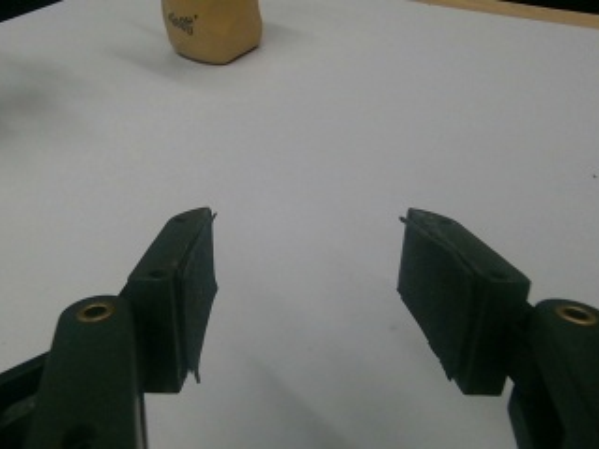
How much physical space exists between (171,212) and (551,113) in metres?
0.231

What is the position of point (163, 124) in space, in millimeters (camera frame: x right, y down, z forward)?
(-93, -69, 273)

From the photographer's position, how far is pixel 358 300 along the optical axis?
16.9 cm

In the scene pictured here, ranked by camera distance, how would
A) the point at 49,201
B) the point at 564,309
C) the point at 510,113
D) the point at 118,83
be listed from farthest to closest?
1. the point at 118,83
2. the point at 510,113
3. the point at 49,201
4. the point at 564,309

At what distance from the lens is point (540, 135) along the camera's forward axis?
23.9cm

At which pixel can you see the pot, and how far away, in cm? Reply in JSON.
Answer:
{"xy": [210, 28], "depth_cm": 30.7}

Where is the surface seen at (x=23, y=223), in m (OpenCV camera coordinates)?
(-0.151, 0.000, 0.212)

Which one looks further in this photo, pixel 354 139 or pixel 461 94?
pixel 461 94

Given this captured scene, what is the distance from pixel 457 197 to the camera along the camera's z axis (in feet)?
0.681

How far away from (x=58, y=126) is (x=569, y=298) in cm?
31.7

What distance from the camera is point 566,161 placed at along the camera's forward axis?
8.74 inches

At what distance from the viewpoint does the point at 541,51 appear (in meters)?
0.311

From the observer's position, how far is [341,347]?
155 mm

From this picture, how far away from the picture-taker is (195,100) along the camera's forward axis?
29.3 centimetres

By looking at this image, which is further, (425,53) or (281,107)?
(425,53)

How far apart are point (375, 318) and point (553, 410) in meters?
0.098

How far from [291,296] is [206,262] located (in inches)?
3.48

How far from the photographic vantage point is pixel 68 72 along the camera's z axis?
34.1cm
